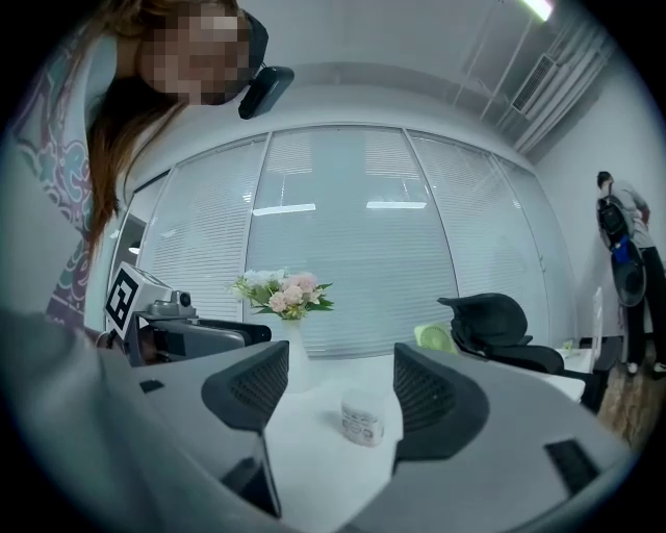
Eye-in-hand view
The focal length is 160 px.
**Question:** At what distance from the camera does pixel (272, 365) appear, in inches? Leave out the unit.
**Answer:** 2.8

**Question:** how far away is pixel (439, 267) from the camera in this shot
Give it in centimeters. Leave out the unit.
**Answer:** 72.6

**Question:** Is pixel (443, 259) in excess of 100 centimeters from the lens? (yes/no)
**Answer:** no

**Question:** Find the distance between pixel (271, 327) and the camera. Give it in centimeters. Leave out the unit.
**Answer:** 64.6

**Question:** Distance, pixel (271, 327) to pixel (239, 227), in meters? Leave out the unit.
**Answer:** 0.559

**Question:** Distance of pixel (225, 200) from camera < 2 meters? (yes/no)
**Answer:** yes

